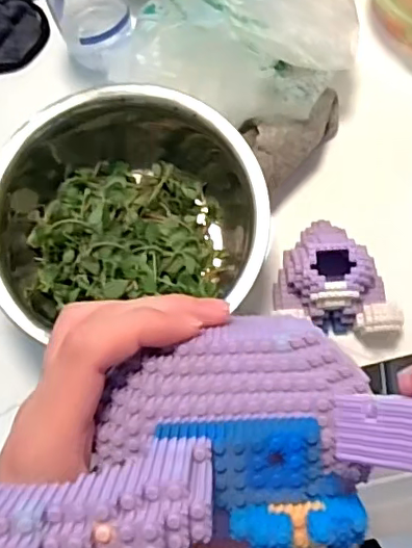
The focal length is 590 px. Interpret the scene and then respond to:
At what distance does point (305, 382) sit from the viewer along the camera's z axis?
22.0 cm

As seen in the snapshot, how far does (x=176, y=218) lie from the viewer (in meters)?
0.605

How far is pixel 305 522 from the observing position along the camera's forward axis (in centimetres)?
19.6

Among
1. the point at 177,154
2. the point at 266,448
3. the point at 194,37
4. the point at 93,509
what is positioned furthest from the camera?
the point at 177,154

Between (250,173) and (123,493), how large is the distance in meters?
0.394

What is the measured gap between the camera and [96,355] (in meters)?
0.218

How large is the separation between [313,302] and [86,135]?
30.5 centimetres

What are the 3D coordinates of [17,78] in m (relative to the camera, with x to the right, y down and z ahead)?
(-0.211, -0.219, 0.671)

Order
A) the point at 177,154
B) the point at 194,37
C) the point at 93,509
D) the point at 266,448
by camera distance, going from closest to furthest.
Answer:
1. the point at 93,509
2. the point at 266,448
3. the point at 194,37
4. the point at 177,154

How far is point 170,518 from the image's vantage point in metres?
0.166

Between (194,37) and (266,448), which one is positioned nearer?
(266,448)

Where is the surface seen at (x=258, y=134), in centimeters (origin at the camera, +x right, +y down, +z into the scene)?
(5.1, -13.5, 57.6)

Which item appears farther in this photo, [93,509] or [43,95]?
[43,95]

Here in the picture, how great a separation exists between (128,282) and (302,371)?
0.349 metres

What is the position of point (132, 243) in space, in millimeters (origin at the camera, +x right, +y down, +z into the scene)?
(-71, -29, 576)

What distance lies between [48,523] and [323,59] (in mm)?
534

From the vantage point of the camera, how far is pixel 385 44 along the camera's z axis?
25.81 inches

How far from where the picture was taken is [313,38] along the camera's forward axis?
58.0 centimetres

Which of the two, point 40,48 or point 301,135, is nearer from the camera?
point 301,135

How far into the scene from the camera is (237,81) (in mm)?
554

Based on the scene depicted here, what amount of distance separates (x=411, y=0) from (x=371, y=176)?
0.642 ft

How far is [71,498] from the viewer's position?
16.4cm

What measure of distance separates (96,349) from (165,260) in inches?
14.20
